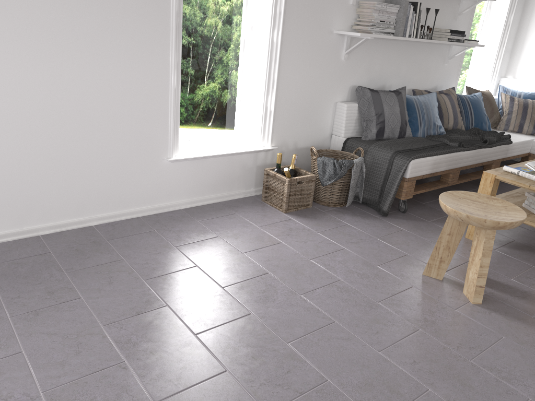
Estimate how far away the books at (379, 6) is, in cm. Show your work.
Endpoints: (358, 3), (399, 8)
Physical span: about 32.6 cm
Span in the image = sqrt((399 - 358)^2 + (8 - 3)^2) = 41 px
Focal length: about 460 px
Distance from the camera = focal length * physical span / span in the image = 460 * 32.6 / 41 = 365.8 cm
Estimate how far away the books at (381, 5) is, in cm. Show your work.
Endpoints: (358, 4), (400, 6)
Physical span: about 32.7 cm
Span in the image = sqrt((400 - 358)^2 + (6 - 4)^2) = 42 px
Distance from the camera = focal length * physical span / span in the image = 460 * 32.7 / 42 = 358.1 cm
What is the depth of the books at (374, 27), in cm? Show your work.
Endpoints: (354, 26), (394, 29)
Physical span: about 32.0 cm
Span in the image = sqrt((394 - 354)^2 + (29 - 26)^2) = 40 px
Distance from the camera = focal length * physical span / span in the image = 460 * 32.0 / 40 = 368.0 cm
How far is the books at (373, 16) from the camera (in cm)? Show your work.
Endpoints: (358, 15), (396, 16)
Physical span: about 30.1 cm
Span in the image = sqrt((396 - 358)^2 + (16 - 15)^2) = 38 px
Distance from the camera = focal length * physical span / span in the image = 460 * 30.1 / 38 = 364.4 cm
